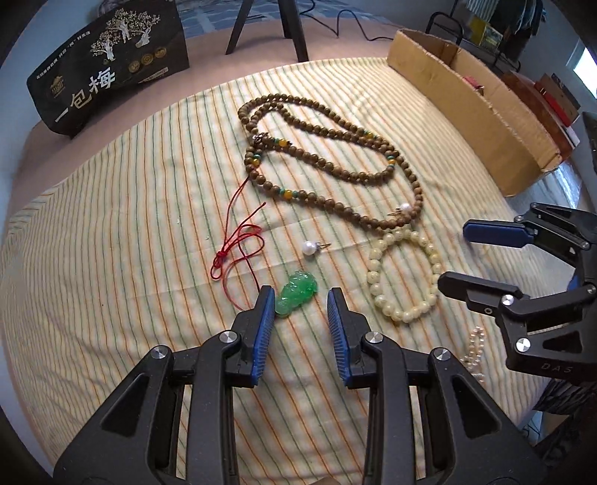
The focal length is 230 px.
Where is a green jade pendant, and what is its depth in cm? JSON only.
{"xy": [297, 292], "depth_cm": 13.1}
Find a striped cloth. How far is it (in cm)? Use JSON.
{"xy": [106, 260], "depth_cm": 12.9}
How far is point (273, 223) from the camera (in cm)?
14.7
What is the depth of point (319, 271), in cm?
13.8
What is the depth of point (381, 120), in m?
0.194
